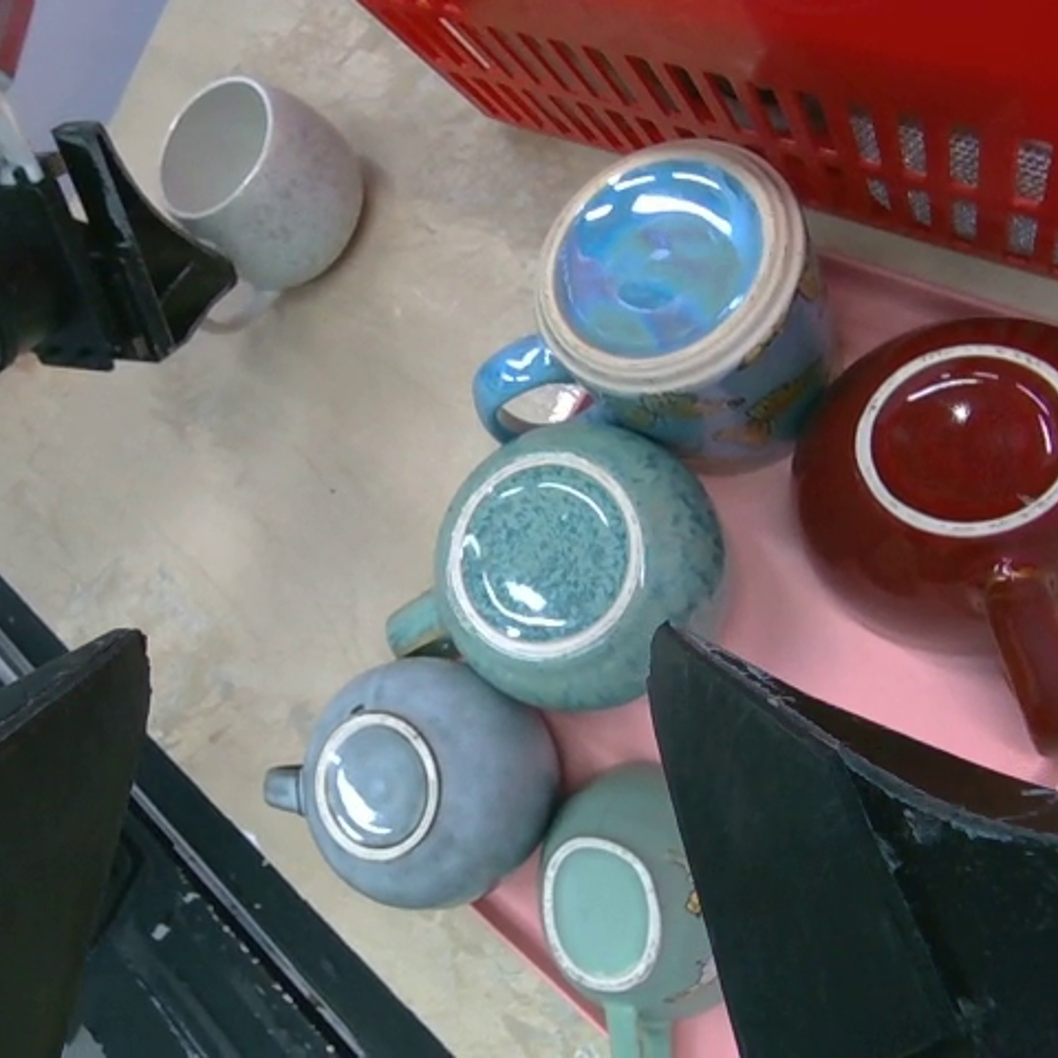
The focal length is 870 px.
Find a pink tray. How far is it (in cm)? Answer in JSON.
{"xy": [790, 627], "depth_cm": 33.2}
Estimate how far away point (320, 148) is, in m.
0.433
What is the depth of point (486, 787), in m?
0.305
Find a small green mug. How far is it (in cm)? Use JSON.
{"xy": [622, 926], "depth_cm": 28.7}
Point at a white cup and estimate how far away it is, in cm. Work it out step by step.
Position in the image: (261, 177)
Edges: (230, 79), (294, 285)
Apparent size = √((294 − 230)² + (285 − 79)²) = 216 px
True size ≈ 10.5 cm
Depth = focal length × true size ÷ apparent size = 870 × 10.5 ÷ 216 = 42.3 cm
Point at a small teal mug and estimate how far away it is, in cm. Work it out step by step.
Position in the image: (578, 541)
Edges: (447, 519), (718, 618)
Apparent size = √((718 − 447)² + (618 − 519)²) = 289 px
True size ≈ 10.0 cm
Depth = focal length × true size ÷ apparent size = 870 × 10.0 ÷ 289 = 30.1 cm
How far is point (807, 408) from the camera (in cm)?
30.8
